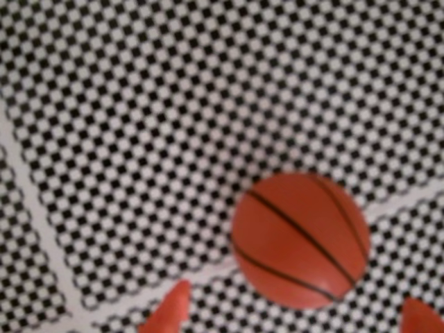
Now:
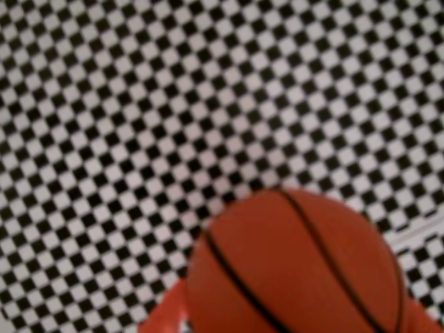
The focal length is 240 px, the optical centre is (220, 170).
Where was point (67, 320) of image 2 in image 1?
[121, 257]
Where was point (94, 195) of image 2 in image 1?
[154, 165]
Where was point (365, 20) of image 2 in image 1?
[371, 60]
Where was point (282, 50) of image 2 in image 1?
[309, 75]
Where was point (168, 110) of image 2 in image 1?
[218, 108]
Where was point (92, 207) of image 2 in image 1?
[152, 173]
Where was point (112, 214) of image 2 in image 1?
[167, 180]
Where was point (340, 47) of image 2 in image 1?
[351, 78]
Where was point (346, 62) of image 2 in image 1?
[353, 90]
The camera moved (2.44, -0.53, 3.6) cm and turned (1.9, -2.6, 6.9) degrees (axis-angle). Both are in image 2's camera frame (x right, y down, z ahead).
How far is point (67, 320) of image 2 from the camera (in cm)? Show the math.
In image 1: (121, 257)
Lens distortion: small
Without the rotation = (121, 257) rotated by (-1.9, 2.6, -6.9) degrees = (144, 275)
Parallax in x = 144 - 67 = 77 px
Pixels from centre = 144 - 220 = -76 px
Depth = (focal length * move right - pixels from centre * move ahead) / parallax = (240 * 2.44 - (-76) * 3.6) / 77 = (585.6 - (-273.6)) / 77 = 859.2 / 77 = 11.2 cm
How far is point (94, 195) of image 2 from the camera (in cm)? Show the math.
In image 1: (154, 165)
Lens distortion: small
Without the rotation = (154, 165) rotated by (-1.9, 2.6, -6.9) degrees = (166, 180)
Parallax in x = 166 - 94 = 72 px
Pixels from centre = 166 - 220 = -54 px
Depth = (focal length * move right - pixels from centre * move ahead) / parallax = (240 * 2.44 - (-54) * 3.6) / 72 = (585.6 - (-194.4)) / 72 = 780 / 72 = 10.8 cm
